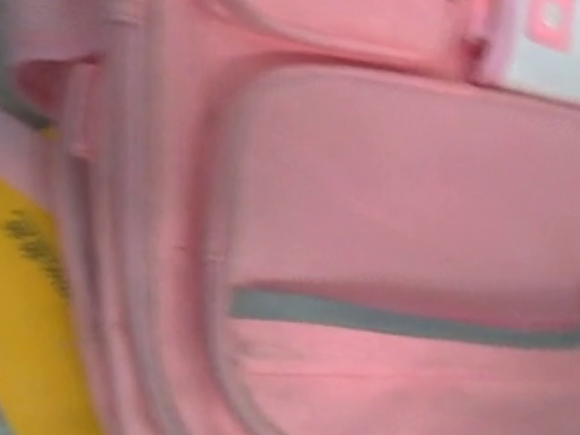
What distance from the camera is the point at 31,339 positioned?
0.920ft

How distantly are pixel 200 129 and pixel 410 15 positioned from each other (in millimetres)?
90

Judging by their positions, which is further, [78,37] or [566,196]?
[566,196]

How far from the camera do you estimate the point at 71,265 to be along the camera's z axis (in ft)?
0.865

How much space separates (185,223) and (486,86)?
5.23 inches

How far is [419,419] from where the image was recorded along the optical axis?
247 millimetres

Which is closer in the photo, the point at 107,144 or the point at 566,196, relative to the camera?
the point at 107,144

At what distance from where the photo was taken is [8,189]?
11.50 inches

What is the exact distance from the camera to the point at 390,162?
0.253 m

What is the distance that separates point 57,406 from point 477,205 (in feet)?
0.592

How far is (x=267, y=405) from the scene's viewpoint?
228mm

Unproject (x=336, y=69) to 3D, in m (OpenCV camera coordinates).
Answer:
(0.016, -0.051, 0.248)

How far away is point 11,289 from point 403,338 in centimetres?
15.5

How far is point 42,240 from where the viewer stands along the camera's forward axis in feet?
0.957

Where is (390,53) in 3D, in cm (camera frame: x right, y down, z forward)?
(3.7, -5.9, 25.8)

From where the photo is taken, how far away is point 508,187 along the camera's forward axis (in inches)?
10.79

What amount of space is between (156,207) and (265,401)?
0.071m

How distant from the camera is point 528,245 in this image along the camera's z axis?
275mm

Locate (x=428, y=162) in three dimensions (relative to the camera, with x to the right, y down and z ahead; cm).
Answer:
(5.1, -2.0, 26.0)

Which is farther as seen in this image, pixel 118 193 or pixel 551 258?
pixel 551 258

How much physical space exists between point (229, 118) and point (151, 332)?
7.3 centimetres
